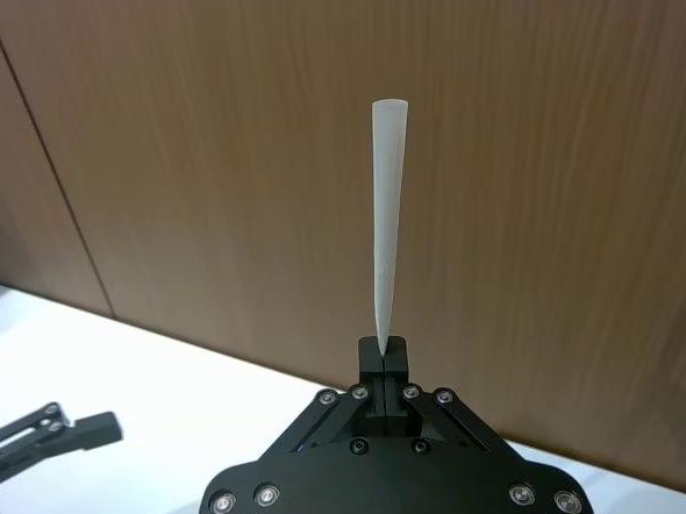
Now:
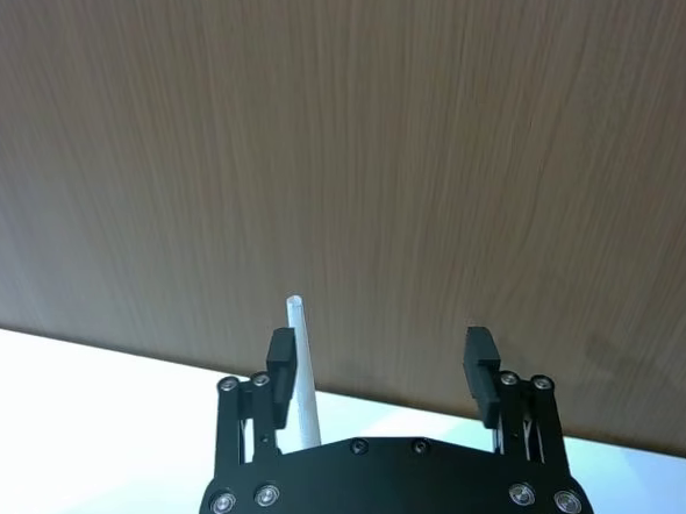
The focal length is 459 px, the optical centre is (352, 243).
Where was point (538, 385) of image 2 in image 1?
on the gripper
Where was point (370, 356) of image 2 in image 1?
[546, 410]
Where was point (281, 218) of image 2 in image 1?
[481, 283]
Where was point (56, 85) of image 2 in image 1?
[305, 171]
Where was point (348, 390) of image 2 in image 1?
[518, 438]
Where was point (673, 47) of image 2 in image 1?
out of view
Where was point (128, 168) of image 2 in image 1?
[351, 235]
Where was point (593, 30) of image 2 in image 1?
out of view
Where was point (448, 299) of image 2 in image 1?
[636, 366]
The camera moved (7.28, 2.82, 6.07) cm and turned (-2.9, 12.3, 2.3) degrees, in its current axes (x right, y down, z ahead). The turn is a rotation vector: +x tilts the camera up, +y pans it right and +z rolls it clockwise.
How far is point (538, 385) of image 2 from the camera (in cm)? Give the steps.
In image 1: it moves with the camera, so can't triangulate
Depth by eye ≈ 14.4 cm
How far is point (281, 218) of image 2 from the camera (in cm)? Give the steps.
In image 1: (481, 283)
Lens distortion: small
Without the rotation = (481, 283) rotated by (2.9, -12.3, -2.3) degrees = (380, 256)
Parallax in x = 380 - 281 = 99 px
Pixels from centre = 380 - 352 = 28 px
Depth = (focal length · move right - pixels from centre · move ahead) / parallax = (459 · 7.28 - 28 · 6.07) / 99 = (3341.52 - 169.96) / 99 = 3171.56 / 99 = 32.0 cm
